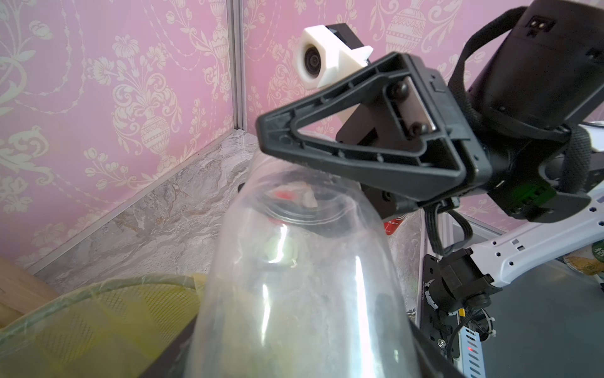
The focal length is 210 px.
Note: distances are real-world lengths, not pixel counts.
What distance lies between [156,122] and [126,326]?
49.8 cm

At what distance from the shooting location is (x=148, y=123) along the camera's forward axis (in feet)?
1.761

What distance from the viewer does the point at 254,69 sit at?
0.721 m

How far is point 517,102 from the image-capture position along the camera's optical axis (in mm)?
112

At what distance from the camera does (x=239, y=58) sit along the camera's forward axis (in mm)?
704

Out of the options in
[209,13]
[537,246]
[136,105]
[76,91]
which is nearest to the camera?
[537,246]

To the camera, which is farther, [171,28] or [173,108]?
[173,108]

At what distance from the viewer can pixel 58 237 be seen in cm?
45.2

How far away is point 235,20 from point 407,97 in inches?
28.42

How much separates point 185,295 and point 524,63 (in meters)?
0.275

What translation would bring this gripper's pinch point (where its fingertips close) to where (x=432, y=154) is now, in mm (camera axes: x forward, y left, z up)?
(1, -60, 63)

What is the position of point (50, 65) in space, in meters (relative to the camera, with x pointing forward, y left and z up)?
(0.349, 0.412, 0.186)

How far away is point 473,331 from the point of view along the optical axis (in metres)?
0.428

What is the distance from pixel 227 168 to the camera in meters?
0.673

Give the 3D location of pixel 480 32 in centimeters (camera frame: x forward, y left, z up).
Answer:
(12.8, -11.0, 8.7)

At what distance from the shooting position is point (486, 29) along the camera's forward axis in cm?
12.7

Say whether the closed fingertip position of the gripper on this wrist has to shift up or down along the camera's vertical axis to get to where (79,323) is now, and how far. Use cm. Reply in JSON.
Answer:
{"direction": "down", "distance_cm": 5.1}

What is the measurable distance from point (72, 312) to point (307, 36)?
0.260m

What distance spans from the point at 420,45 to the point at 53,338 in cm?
71.3

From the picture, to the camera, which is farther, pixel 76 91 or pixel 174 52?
pixel 174 52

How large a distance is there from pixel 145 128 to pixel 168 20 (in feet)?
0.792

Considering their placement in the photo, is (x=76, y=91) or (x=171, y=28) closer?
(x=76, y=91)

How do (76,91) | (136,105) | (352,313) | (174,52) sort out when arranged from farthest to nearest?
(174,52) > (136,105) > (76,91) > (352,313)

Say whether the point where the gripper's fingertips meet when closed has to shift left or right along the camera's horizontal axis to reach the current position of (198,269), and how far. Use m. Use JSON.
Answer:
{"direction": "left", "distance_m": 0.217}

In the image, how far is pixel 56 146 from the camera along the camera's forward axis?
15.51 inches

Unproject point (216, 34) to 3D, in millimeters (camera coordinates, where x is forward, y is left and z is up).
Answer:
(616, 243, 413)

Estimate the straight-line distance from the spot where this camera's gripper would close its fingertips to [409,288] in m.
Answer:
0.501
